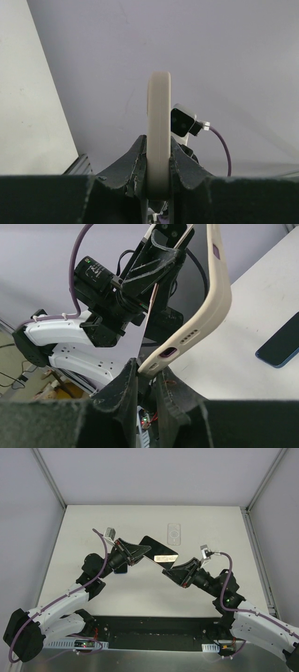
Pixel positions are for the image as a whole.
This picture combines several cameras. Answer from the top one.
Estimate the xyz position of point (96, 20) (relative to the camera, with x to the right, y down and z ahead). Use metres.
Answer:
(-0.179, -0.307, 0.694)

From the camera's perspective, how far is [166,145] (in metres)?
0.100

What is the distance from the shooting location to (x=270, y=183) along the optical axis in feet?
0.104

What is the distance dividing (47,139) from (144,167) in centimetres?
55.4

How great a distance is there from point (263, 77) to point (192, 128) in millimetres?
549

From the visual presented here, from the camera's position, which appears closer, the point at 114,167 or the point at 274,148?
the point at 114,167

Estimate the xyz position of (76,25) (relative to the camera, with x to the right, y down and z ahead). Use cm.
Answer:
(-24.5, -29.1, 69.5)

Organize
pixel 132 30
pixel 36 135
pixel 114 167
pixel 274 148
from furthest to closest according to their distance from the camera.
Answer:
pixel 274 148, pixel 132 30, pixel 36 135, pixel 114 167

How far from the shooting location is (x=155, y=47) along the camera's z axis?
70.9 centimetres

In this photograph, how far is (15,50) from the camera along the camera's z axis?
1.714 ft

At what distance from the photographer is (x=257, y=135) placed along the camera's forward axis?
766 millimetres

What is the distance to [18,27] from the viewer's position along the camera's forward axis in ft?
1.847

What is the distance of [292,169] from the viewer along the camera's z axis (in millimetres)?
792

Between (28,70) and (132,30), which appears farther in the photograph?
(132,30)

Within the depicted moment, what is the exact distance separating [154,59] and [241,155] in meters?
0.502

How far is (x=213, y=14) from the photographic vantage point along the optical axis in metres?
0.687

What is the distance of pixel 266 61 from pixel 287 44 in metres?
0.095
